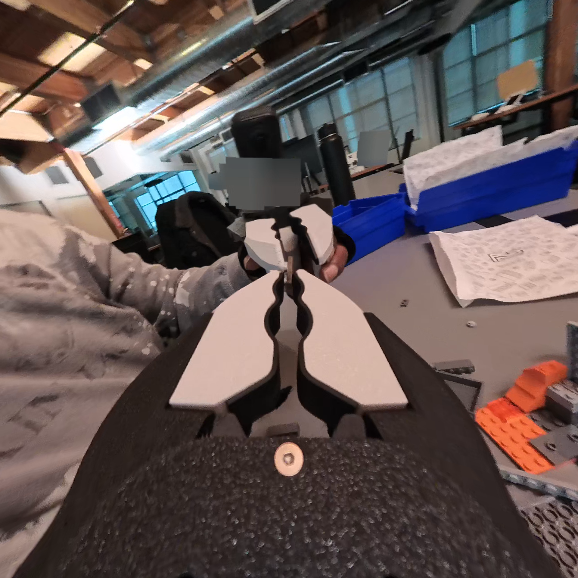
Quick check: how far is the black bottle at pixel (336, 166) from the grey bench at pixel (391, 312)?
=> roughly 721 mm
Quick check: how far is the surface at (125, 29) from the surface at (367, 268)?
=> roughly 4607 mm
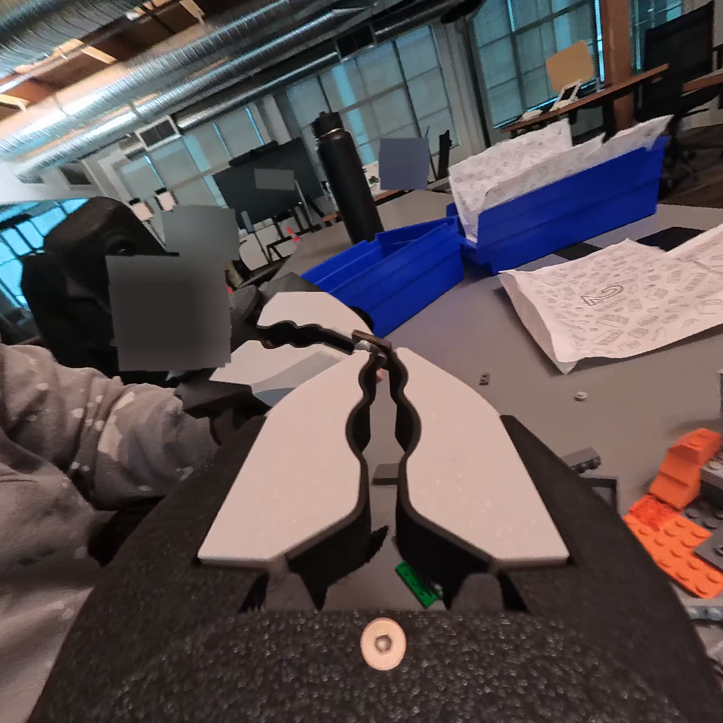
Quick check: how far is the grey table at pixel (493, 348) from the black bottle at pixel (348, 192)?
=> roughly 650 mm
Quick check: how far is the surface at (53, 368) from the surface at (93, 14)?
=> roughly 4165 mm
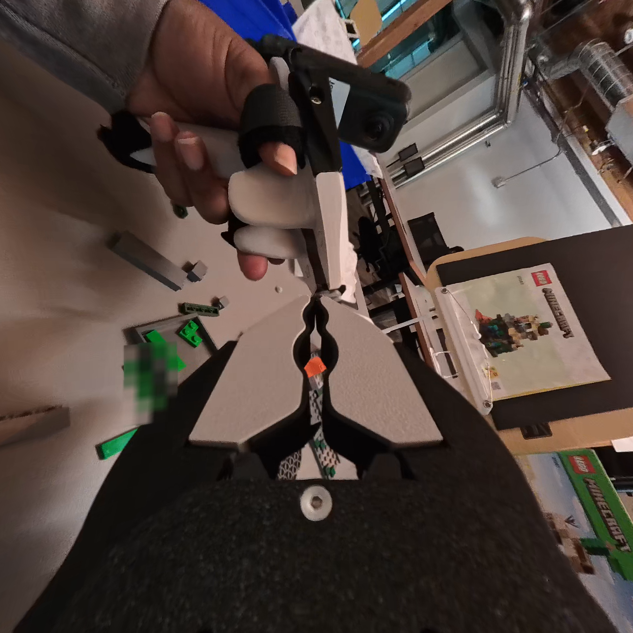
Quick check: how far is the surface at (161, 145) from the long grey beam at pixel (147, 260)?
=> roughly 80 mm
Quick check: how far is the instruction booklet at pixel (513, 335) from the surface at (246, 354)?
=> roughly 485 mm
